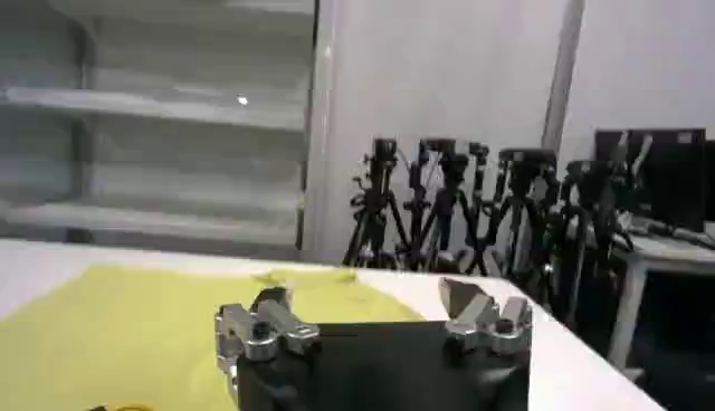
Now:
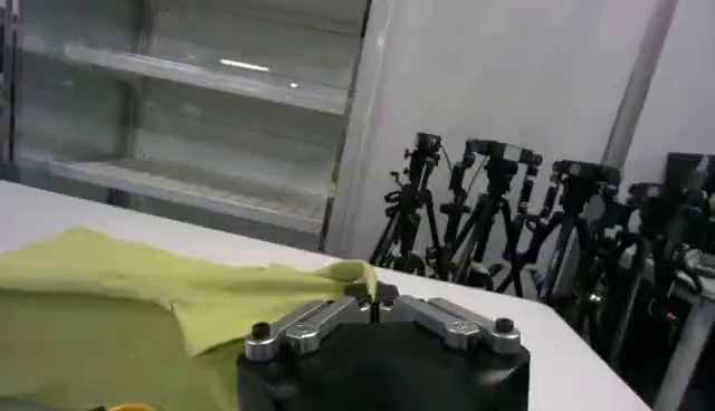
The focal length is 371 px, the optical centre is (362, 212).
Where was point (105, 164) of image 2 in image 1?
[64, 205]
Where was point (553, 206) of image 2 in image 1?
[504, 190]
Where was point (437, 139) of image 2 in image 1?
[393, 143]
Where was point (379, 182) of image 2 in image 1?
[343, 189]
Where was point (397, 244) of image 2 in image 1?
[367, 244]
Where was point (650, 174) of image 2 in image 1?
[583, 151]
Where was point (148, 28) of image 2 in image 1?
[90, 61]
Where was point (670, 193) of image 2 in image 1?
[600, 167]
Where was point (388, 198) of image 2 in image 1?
[353, 202]
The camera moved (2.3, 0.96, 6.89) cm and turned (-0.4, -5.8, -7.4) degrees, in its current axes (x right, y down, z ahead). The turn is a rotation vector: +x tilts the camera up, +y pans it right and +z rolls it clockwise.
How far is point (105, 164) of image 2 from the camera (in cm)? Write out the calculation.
Match in image 1: (64, 205)
Lens distortion: small
With the camera's turn undone = (64, 205) rotated by (0.4, 5.8, 7.4) degrees = (124, 170)
Parallax in x = 124 − 105 = 19 px
Pixels from centre = 124 − 362 = -238 px
Depth = (focal length × move right − pixels from centre × move ahead) / parallax = (371 × 2.3 − (-238) × 6.89) / 19 = (853.3 − (-1639.82)) / 19 = 2493.12 / 19 = 131.2 cm
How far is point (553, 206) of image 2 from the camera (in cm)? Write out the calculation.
Match in image 1: (504, 190)
Lens distortion: small
With the camera's turn undone = (504, 190) rotated by (0.4, 5.8, 7.4) degrees = (551, 208)
Parallax in x = 551 − 553 = -2 px, too small to triangulate
Estimated depth ≈ 139.3 cm
